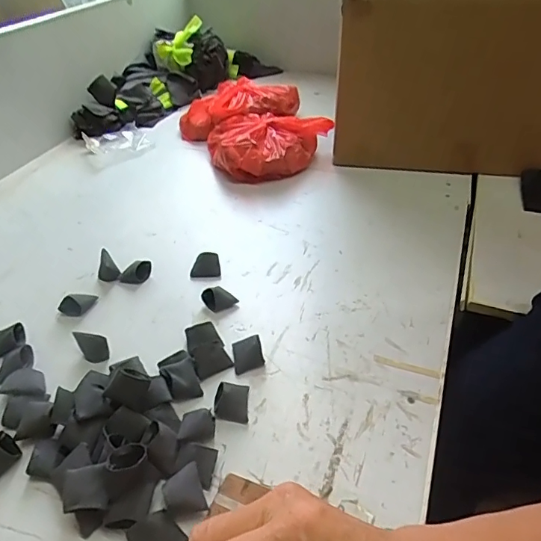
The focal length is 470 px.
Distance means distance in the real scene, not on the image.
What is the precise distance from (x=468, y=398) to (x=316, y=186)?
455mm

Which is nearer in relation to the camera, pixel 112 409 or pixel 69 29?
pixel 112 409

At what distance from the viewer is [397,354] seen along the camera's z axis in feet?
1.853

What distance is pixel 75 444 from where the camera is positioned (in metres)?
0.454

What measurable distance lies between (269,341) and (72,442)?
247 millimetres

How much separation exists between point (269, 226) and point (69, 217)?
353 mm

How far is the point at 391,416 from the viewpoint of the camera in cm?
50.0

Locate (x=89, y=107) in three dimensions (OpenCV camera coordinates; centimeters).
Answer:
(-40.5, -36.3, 104.3)

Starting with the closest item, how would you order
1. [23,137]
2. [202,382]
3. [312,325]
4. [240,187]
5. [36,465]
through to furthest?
1. [36,465]
2. [202,382]
3. [312,325]
4. [240,187]
5. [23,137]

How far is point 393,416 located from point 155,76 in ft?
3.387

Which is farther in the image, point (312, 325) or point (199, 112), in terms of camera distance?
point (199, 112)

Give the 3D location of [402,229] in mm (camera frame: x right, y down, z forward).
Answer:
(215, -68, 761)

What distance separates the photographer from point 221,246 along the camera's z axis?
745 millimetres

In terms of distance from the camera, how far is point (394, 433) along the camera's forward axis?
486 millimetres

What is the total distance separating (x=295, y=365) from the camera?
557 millimetres

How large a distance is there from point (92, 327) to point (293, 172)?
1.575 ft

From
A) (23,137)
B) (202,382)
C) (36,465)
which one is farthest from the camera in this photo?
(23,137)

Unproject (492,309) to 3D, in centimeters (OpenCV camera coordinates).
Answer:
(29.5, 5.2, 62.0)

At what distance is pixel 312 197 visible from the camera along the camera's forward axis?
32.64 inches

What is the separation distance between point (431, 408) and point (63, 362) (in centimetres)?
43.3

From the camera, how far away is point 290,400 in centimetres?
52.1

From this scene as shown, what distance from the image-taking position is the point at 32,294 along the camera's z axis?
665mm

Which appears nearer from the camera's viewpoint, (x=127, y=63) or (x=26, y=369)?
(x=26, y=369)
